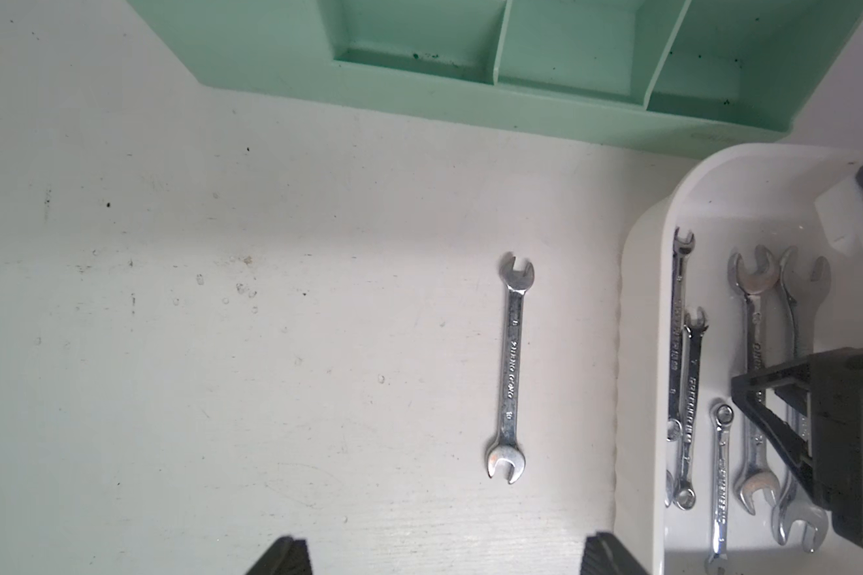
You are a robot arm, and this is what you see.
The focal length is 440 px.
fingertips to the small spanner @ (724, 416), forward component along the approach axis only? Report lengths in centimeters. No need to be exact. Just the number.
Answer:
15
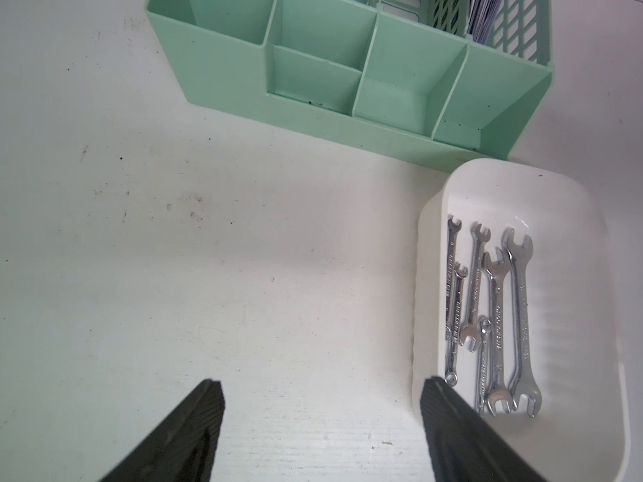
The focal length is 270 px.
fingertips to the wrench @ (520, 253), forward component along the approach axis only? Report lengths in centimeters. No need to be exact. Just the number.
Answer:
19
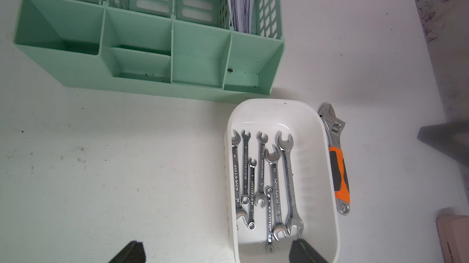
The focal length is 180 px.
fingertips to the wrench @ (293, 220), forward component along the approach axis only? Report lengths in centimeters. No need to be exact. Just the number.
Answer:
17
